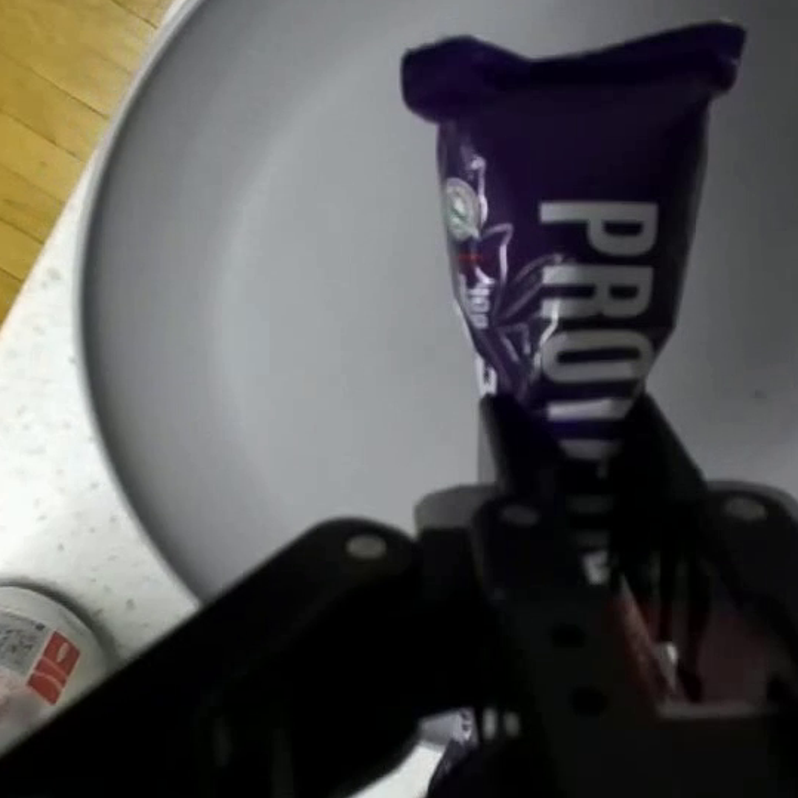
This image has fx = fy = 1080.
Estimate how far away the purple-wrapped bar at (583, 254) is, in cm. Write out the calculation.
Physical span ≈ 5.5 cm
Opposite edges: (572, 54), (596, 462)
Span in pixels = √((596 − 572)² + (462 − 54)²) = 409 px
Distance from the camera = focal length × physical span / span in pixels = 1080 × 5.5 / 409 = 14.5 cm
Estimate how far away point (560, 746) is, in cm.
8.1
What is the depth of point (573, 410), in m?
0.15
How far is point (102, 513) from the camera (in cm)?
32.4
